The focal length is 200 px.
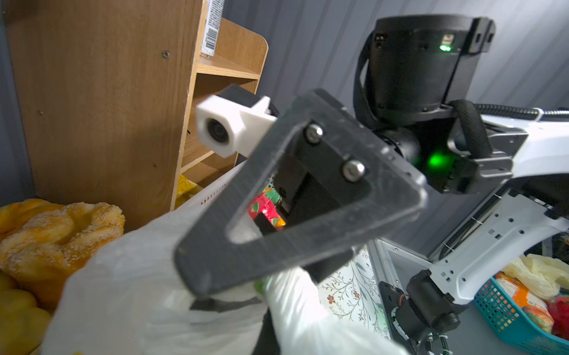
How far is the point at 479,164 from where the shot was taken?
0.498ft

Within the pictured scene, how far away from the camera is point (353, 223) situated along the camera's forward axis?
0.063 meters

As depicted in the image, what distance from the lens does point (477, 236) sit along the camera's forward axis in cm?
33.6

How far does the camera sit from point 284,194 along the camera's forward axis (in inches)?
5.25

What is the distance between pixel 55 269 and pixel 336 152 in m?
0.345

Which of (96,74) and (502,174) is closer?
(502,174)

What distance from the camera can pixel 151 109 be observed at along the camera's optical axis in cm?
27.8

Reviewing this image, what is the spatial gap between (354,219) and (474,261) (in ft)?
1.362

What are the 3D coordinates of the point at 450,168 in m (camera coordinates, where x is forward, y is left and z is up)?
(0.162, -0.135, 0.007)

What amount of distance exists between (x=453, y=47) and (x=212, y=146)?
172mm

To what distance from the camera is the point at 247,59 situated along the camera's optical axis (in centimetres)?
52.0

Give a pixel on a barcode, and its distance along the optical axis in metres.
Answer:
(212, 27), 0.327 metres

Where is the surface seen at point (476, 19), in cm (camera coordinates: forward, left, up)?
(11.8, -11.4, 8.8)

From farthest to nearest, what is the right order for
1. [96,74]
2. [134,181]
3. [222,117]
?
[134,181], [96,74], [222,117]

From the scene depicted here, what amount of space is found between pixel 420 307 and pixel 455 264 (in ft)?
0.352

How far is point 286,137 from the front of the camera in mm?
77

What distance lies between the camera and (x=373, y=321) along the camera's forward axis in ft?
1.430

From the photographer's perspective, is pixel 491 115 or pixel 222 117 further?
pixel 491 115
